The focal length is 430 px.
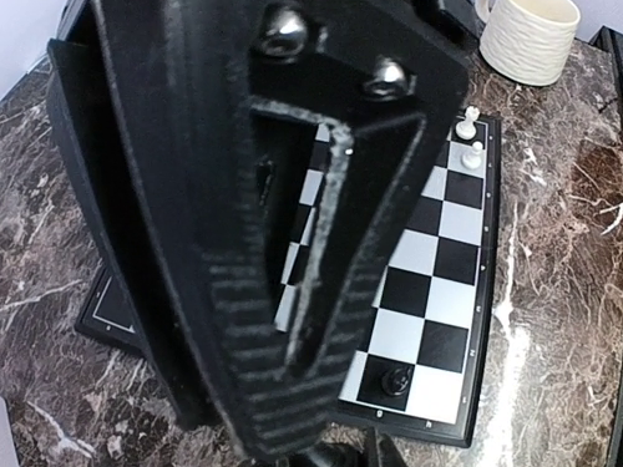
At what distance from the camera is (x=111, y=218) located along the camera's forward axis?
0.210ft

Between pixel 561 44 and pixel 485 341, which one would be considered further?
pixel 561 44

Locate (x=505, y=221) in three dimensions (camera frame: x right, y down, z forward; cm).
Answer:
(15.8, -1.0, 32.4)

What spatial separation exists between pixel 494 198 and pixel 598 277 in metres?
0.11

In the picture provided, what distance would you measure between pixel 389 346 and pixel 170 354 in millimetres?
214

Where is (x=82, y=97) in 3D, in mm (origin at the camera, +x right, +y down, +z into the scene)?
(-38, -22, 62)

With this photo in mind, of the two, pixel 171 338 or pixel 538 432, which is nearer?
pixel 171 338

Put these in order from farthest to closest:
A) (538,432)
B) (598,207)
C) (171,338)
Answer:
(598,207) > (538,432) > (171,338)

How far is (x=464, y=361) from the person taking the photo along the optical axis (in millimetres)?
256

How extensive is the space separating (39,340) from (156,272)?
0.30m

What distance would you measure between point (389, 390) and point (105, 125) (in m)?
0.22

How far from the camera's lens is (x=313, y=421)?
2.66 inches

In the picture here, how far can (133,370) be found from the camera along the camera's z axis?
273 mm

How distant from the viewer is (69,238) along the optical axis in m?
0.33

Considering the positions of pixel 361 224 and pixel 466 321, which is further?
pixel 466 321

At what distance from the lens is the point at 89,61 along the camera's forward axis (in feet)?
0.20

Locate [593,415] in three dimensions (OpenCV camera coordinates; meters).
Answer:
(0.204, 0.133, 0.244)

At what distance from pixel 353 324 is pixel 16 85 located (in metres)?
0.57

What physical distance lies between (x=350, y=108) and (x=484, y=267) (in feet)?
0.83

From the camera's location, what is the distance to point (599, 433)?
0.778 ft

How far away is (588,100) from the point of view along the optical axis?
39.7 centimetres

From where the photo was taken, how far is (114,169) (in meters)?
0.06

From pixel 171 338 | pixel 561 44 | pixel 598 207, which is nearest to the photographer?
pixel 171 338
